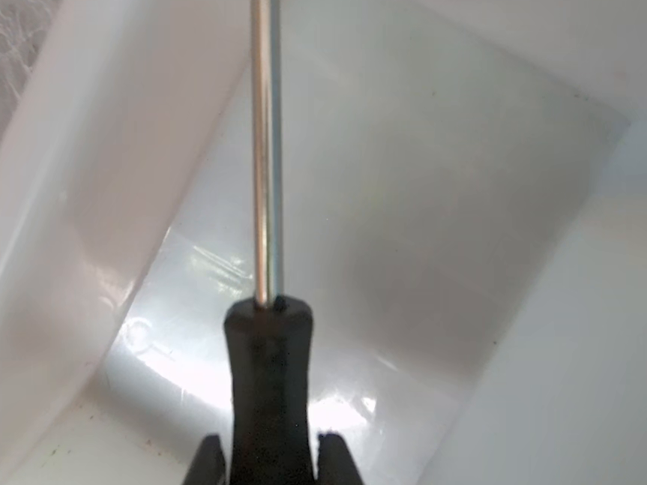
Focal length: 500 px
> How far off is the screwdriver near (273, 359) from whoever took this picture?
9.0 centimetres
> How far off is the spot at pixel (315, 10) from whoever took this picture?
14.0 centimetres
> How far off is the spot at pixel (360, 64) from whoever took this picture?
14.3 centimetres
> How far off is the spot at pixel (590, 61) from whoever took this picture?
12.5 centimetres
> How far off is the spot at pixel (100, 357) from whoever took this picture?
15.6 centimetres
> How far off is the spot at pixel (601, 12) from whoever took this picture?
10.2 centimetres
